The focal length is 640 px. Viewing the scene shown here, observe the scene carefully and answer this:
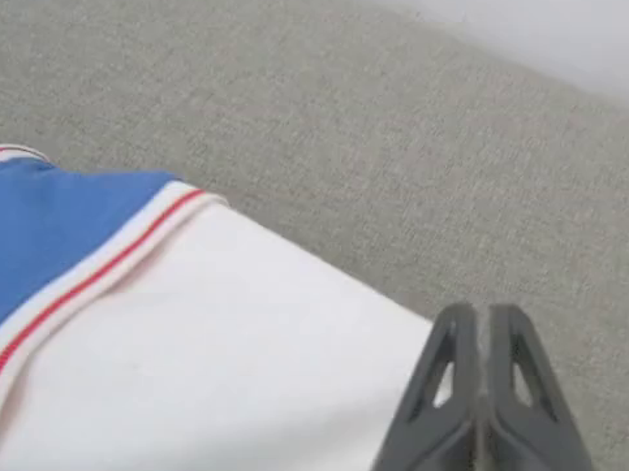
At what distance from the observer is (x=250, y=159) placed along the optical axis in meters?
0.293

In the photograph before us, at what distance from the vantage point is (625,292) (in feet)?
0.860

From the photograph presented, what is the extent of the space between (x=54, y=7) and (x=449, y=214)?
0.703 ft

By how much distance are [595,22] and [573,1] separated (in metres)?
0.020

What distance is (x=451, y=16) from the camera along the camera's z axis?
449 mm

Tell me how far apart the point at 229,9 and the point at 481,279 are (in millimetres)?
198

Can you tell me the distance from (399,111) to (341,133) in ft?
0.110

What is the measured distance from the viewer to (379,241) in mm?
272

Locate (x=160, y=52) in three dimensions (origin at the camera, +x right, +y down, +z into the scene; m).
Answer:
(-0.070, -0.086, 0.329)

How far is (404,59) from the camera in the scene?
1.125 feet

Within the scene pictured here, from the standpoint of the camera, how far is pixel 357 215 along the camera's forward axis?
0.279 meters

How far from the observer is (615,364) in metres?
0.244

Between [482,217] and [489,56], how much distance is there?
12.5 centimetres

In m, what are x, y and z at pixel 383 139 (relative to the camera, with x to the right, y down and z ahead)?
(0.032, -0.045, 0.305)

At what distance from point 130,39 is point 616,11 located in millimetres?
277

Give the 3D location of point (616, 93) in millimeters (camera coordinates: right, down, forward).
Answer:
(210, -102, 423)

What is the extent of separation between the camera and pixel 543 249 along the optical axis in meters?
0.273

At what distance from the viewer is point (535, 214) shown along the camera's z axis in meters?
0.284
